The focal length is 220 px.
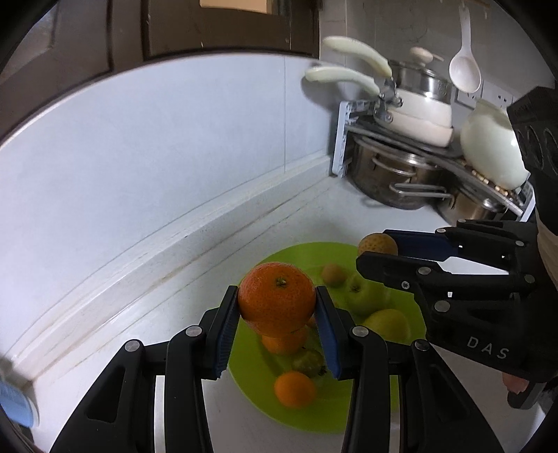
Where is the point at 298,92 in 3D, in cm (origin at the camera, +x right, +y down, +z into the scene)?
(3.5, -23.0, 28.5)

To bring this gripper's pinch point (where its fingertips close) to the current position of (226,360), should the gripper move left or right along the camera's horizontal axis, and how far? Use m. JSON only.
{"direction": "left", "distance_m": 0.020}

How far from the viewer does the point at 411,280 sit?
93 mm

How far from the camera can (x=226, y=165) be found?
26.8 centimetres

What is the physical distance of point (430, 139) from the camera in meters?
0.271

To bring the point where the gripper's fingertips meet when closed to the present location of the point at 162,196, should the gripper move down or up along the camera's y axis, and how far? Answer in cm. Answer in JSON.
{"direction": "up", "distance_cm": 8.2}

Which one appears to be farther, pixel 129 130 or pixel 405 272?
pixel 129 130

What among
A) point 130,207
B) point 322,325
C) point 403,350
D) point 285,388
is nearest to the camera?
point 403,350

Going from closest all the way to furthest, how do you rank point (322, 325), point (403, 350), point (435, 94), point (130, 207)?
1. point (403, 350)
2. point (322, 325)
3. point (130, 207)
4. point (435, 94)

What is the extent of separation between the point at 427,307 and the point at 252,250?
0.248 m

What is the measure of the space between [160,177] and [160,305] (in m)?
0.154

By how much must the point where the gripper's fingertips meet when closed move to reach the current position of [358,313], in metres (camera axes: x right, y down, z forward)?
(0.084, 0.044, 0.069)

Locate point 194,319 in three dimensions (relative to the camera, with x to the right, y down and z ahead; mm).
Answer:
(-94, 95, 220)

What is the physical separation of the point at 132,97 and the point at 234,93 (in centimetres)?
12.5

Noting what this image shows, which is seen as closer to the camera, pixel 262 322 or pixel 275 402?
pixel 262 322

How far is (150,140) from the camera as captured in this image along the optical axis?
0.176m

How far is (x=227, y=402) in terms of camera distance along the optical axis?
0.154 meters

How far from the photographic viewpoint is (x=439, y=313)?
60mm

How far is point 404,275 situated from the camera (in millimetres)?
100

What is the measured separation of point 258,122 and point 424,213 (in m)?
0.359

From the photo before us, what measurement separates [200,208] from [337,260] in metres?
0.191

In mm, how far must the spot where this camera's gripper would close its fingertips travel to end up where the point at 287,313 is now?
35

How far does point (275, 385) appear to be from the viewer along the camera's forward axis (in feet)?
0.468

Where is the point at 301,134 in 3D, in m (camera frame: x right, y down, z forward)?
(0.044, -0.179, 0.344)

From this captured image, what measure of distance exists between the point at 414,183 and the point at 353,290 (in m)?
0.230

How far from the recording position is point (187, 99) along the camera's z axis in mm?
179

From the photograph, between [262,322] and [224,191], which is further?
[224,191]
